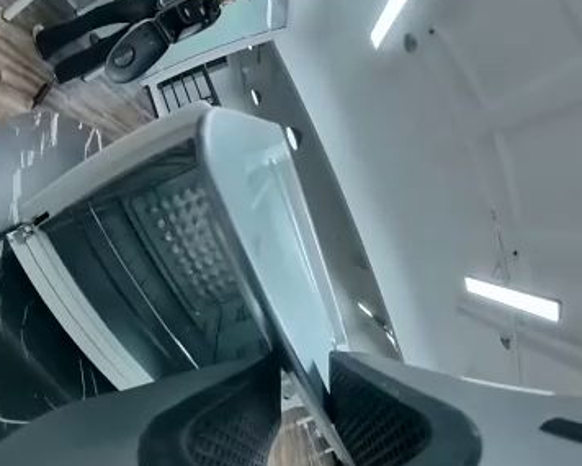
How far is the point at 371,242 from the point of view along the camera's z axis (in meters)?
3.605

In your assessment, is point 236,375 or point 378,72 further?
point 378,72

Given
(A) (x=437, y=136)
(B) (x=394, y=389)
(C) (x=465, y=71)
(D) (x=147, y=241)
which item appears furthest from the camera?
(A) (x=437, y=136)

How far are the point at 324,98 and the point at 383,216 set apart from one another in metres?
1.966

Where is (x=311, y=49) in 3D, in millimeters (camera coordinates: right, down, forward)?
(292, -2789, 3255)

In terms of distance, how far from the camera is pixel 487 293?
7.347ft

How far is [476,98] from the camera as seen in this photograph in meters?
2.225

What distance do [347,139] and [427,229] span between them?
184.6 cm

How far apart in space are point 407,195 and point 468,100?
1571 millimetres

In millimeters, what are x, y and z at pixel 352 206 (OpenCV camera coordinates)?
(899, -388, 3548)

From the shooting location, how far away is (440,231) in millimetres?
3404

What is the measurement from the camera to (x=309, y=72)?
10.831ft

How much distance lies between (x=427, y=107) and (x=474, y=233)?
1.830m

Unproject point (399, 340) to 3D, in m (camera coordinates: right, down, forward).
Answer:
(1.838, 1.836, 3.772)

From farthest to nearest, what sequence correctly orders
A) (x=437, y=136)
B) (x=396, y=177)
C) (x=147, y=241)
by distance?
1. (x=396, y=177)
2. (x=437, y=136)
3. (x=147, y=241)

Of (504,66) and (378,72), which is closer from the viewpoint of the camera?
(504,66)

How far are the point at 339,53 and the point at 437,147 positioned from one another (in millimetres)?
2025

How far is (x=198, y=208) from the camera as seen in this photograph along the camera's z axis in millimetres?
455

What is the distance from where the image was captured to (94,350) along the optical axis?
0.743 feet

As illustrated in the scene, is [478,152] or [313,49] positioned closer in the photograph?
[478,152]

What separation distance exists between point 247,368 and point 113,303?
31.5 centimetres

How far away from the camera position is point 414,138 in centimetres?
318.3

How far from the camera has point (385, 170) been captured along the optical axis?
3.477 m
